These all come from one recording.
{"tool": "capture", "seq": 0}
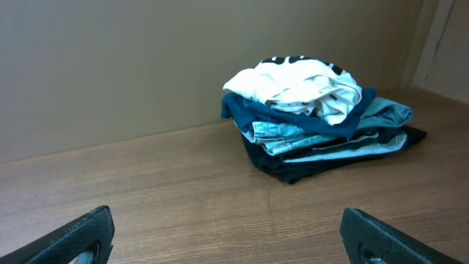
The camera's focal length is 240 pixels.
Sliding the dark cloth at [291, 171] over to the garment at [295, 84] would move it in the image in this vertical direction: up.
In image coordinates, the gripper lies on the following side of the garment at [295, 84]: left.
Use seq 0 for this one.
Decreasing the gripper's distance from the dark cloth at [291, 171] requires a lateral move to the right.
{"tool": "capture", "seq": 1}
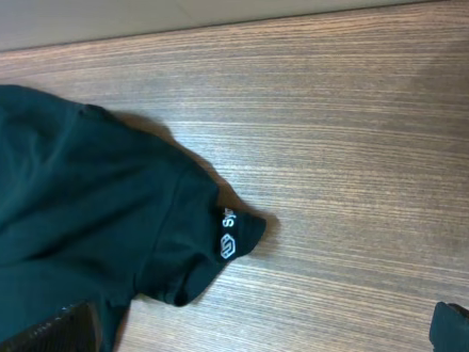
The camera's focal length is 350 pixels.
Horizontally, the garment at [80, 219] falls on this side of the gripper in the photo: left
